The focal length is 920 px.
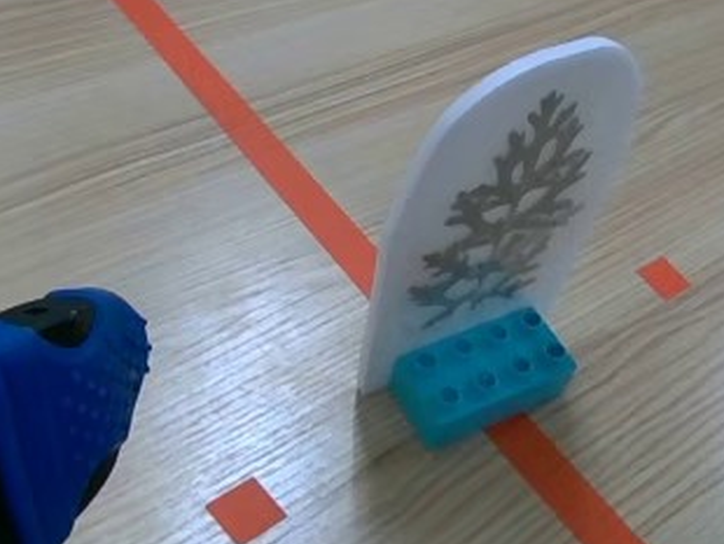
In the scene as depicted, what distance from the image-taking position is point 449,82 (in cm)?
49.0

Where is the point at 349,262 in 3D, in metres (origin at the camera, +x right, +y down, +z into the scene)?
(-0.005, -0.004, 0.396)

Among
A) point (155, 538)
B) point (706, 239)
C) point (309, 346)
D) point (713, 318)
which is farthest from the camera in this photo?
point (706, 239)

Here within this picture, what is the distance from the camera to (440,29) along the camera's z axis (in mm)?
521

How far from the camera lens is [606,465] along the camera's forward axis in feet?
1.123

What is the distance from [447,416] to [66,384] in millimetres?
238

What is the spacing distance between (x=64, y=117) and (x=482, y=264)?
226mm

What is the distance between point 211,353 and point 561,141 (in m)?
0.158

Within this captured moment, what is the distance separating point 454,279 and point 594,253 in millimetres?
127

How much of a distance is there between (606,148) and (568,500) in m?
0.128

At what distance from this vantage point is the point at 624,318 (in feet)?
1.286

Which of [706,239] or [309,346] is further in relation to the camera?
[706,239]

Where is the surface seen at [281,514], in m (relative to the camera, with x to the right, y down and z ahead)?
(-0.027, 0.083, 0.315)

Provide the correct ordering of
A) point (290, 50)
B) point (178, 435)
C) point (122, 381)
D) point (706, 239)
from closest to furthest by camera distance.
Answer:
point (122, 381)
point (178, 435)
point (706, 239)
point (290, 50)

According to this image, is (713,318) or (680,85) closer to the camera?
(713,318)

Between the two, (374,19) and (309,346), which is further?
(374,19)

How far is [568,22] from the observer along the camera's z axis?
54.3 cm

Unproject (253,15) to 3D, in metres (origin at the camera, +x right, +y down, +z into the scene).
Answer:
(-0.059, -0.140, 0.510)

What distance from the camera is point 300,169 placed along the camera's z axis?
431mm

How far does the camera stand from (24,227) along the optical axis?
38.9 centimetres

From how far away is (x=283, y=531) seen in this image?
1.021ft

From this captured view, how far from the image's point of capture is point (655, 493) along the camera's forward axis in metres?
0.336

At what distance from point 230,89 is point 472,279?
7.84 inches
